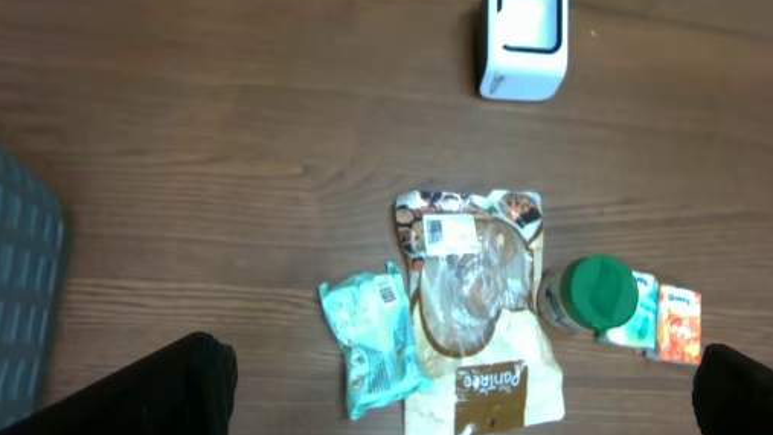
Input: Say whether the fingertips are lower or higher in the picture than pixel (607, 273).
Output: lower
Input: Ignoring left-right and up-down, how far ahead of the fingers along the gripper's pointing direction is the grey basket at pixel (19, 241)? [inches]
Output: approx. 9 in
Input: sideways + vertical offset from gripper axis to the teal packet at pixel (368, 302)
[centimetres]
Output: left 8 cm, down 22 cm
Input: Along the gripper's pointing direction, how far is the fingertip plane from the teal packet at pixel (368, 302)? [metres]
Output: approx. 0.29 m
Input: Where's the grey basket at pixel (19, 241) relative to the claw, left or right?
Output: left
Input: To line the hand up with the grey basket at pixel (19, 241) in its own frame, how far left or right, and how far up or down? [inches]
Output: left 12 in, down 4 in
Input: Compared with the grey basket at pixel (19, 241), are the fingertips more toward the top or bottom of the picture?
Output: bottom
